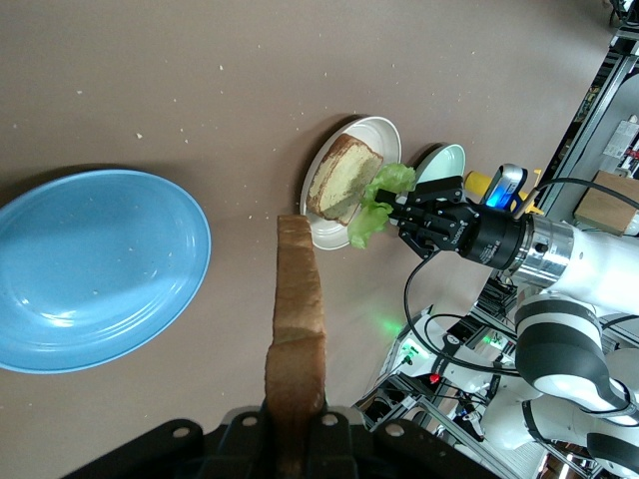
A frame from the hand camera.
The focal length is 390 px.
What's the camera's distance to the surface at 131,49, in mm? Number only. 277
Distance of the blue plate at 90,269 from camera < 140 millimeters? nope
what is distance of the surface at 407,89 to the camera
I need it in mm. Number only. 546
hey which is further back, the surface at 307,165 or the surface at 162,200 surface at 307,165
Where along the depth axis is the surface at 439,336, counting from the camera, in mm? Number only. 1117
How far does the camera sit from the surface at 146,448, in mm? Number only. 101
The surface at 88,329 is how far from the camera, in mm? Number only. 356
